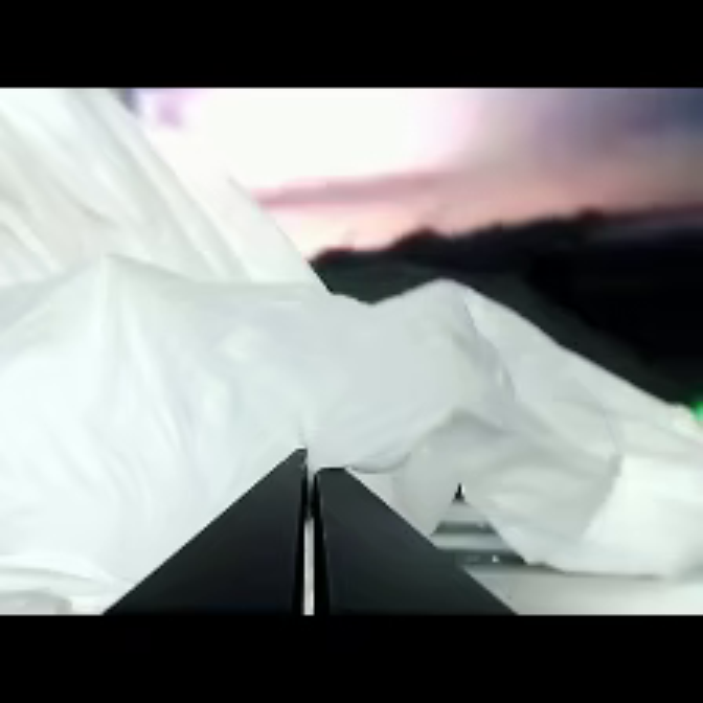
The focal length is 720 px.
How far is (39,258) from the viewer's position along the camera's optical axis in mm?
520

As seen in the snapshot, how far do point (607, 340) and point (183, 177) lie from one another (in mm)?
294

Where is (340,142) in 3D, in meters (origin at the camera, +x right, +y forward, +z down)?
(0.023, 0.462, -0.159)

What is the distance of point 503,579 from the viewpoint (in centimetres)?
42.2

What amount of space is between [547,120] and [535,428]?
18.1 centimetres

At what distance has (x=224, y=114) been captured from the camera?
48.6 centimetres

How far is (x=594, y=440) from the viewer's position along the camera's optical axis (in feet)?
1.330

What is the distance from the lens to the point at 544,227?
0.428 metres

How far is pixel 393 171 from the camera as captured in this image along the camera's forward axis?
45.3 cm

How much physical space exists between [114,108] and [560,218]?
1.012 ft

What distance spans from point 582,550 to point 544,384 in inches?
3.75

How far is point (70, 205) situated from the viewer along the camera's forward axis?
0.511m

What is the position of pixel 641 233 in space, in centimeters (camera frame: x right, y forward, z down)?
(19.2, 41.2, -8.9)

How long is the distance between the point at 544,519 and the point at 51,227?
1.270 feet

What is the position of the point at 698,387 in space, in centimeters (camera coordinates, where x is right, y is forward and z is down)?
(22.2, 40.7, -0.1)

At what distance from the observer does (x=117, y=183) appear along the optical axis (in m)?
0.496

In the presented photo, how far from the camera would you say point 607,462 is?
400mm

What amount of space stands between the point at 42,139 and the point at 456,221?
29.5 centimetres
